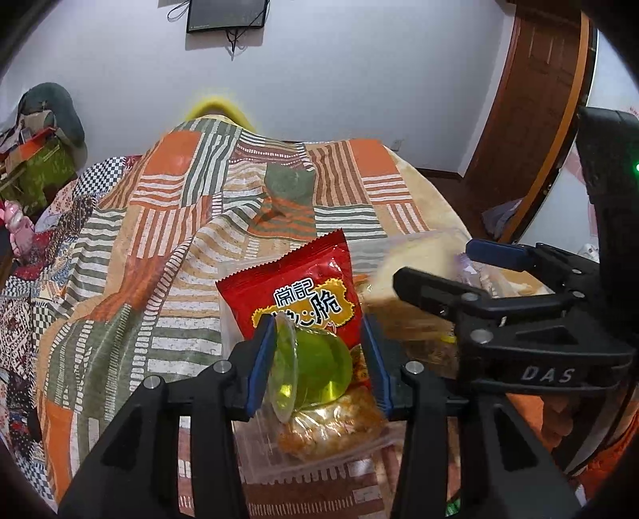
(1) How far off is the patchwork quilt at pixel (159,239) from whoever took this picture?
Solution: Roughly 369 mm
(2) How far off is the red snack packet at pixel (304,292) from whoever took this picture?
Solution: Roughly 150 mm
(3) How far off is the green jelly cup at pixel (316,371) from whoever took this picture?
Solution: Roughly 112 mm
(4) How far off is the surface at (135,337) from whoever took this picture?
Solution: Roughly 185 mm
